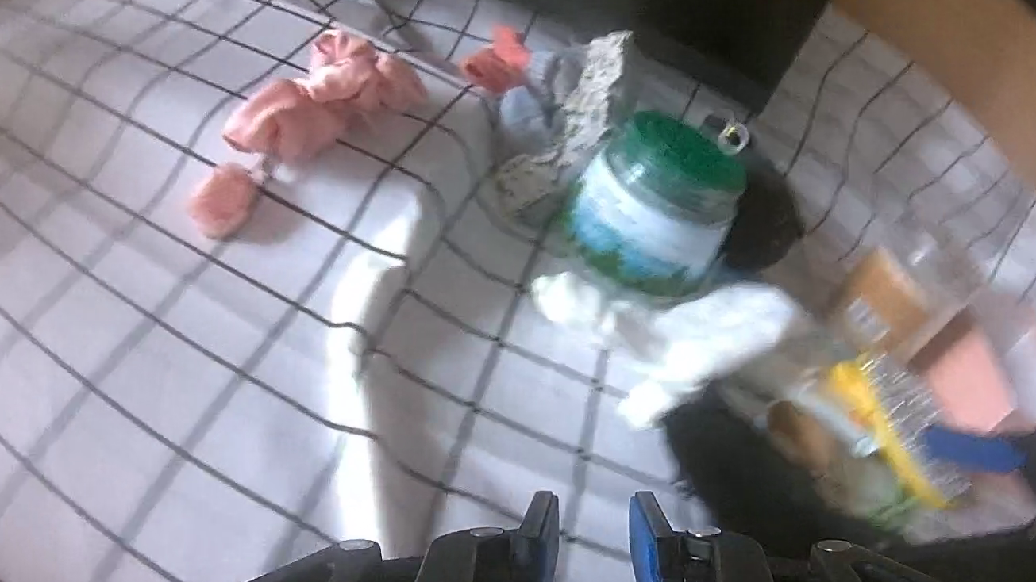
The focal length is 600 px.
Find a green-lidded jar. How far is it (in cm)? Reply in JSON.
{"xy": [654, 202], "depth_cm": 26.1}
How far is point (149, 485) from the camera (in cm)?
14.7
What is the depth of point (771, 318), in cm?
28.7
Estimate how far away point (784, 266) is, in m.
0.416
